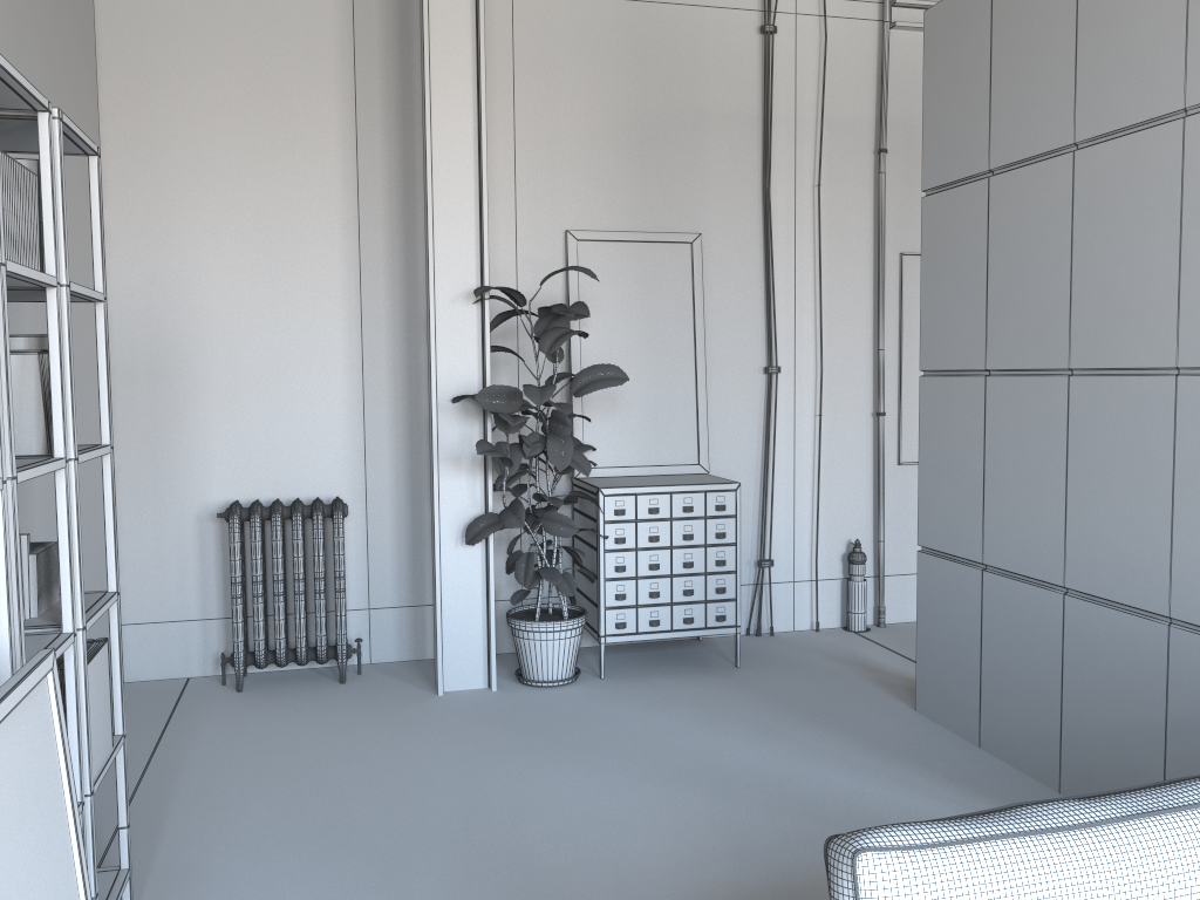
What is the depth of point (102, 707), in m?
2.77
